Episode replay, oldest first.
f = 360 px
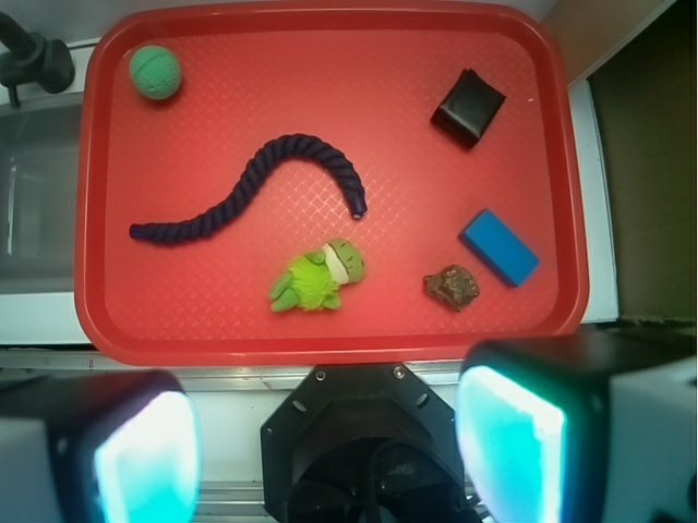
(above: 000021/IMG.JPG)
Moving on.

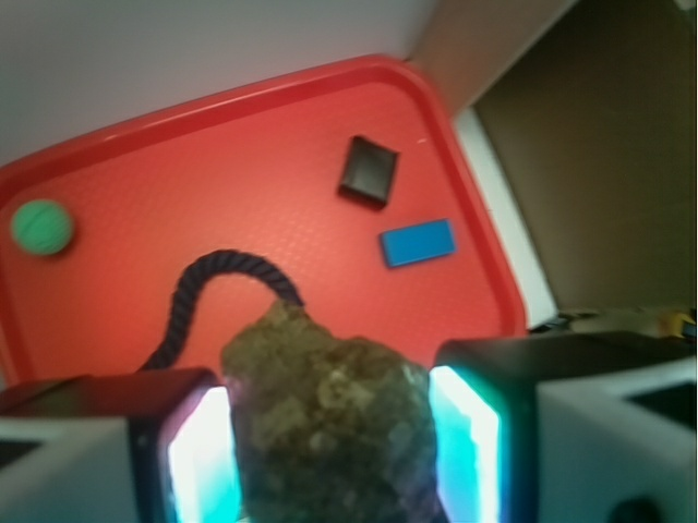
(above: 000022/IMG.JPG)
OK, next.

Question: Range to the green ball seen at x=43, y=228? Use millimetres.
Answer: 247 millimetres

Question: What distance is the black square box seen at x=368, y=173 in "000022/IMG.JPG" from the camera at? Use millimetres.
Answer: 284 millimetres

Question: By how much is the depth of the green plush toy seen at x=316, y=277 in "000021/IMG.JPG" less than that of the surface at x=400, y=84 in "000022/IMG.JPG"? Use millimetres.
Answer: 55 millimetres

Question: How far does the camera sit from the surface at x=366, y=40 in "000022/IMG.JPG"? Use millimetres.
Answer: 286 millimetres

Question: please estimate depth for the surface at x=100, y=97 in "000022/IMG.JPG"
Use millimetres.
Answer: 245 millimetres

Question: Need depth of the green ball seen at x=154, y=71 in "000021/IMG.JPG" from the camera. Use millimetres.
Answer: 273 millimetres

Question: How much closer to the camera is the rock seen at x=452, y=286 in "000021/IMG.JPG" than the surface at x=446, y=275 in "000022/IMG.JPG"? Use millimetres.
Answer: 51 millimetres

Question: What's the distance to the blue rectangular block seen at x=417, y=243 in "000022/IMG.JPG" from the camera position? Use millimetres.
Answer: 294 millimetres

